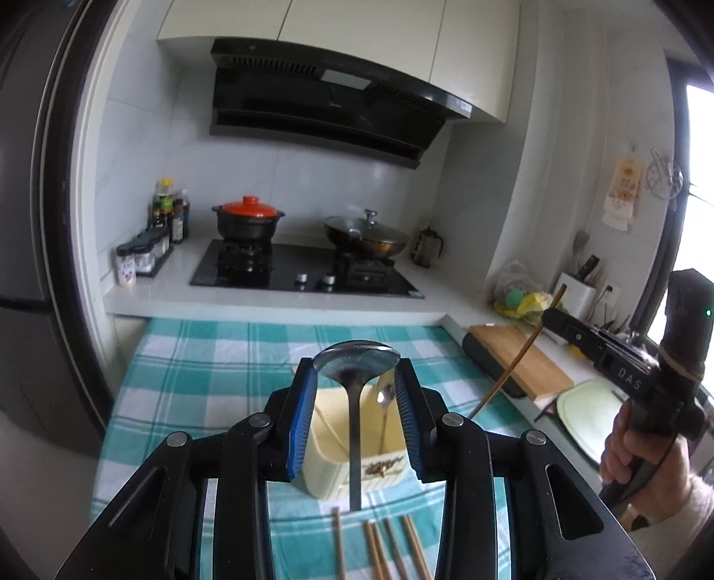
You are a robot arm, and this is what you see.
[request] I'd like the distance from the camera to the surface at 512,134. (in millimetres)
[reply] 856
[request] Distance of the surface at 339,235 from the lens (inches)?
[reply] 36.6
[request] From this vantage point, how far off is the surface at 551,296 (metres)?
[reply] 0.854
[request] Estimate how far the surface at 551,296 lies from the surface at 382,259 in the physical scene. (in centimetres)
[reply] 65.4
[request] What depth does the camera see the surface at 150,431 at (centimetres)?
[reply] 33.8
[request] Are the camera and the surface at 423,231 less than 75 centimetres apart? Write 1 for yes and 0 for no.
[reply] 0
